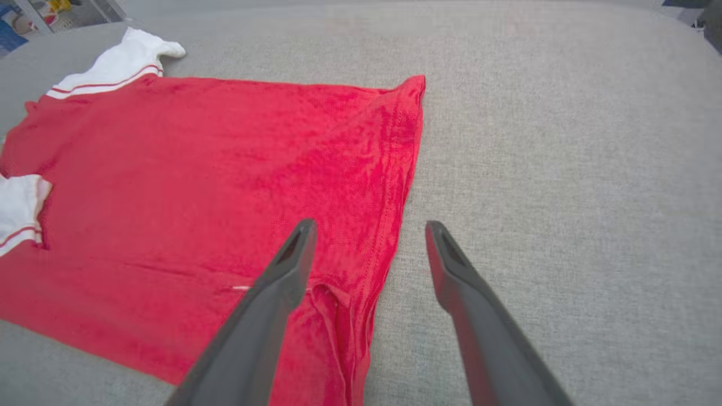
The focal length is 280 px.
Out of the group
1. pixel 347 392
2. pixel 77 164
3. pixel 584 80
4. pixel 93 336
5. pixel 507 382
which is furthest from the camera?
pixel 77 164

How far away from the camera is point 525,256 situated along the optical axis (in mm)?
172

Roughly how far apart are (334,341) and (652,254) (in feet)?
0.66

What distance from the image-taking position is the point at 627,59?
243mm

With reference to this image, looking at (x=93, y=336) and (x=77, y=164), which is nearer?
(x=93, y=336)

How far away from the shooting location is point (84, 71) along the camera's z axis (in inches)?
13.43

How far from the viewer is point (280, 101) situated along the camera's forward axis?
0.25 metres

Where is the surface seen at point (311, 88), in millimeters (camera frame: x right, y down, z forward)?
(-45, -102, 253)

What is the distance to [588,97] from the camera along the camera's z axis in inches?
8.80

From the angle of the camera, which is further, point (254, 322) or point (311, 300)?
point (311, 300)

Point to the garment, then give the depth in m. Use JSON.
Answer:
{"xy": [225, 168], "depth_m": 0.227}

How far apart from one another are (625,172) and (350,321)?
0.22 meters

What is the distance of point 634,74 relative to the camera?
233 mm

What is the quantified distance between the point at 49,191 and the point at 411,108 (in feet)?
1.12

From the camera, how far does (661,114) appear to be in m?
0.21

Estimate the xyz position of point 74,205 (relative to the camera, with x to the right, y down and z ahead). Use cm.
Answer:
(-25.4, 0.4, 23.7)

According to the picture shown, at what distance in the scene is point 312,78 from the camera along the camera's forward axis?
269mm

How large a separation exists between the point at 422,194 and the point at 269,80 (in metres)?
0.19
